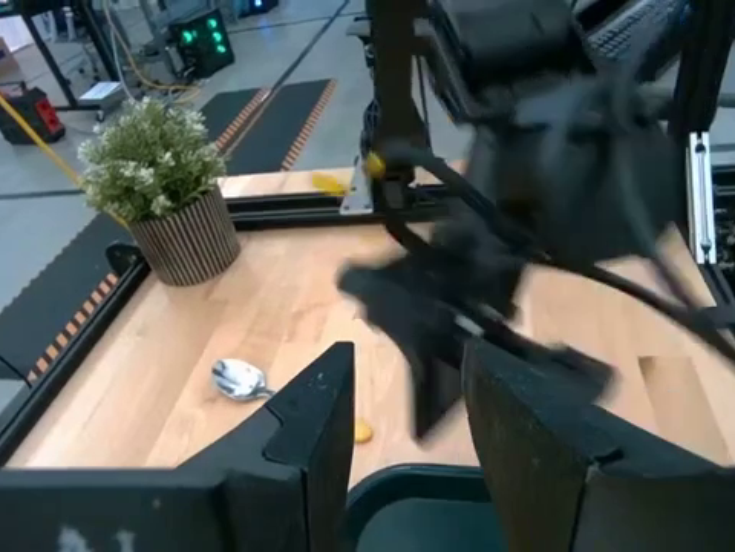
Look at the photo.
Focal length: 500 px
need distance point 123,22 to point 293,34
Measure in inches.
60.1 in.
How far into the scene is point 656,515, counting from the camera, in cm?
4.6 cm.
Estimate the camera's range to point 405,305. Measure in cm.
25.3 cm.
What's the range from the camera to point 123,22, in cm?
434.6 cm.
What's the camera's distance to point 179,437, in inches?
19.5 in.
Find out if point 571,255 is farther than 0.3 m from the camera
No.
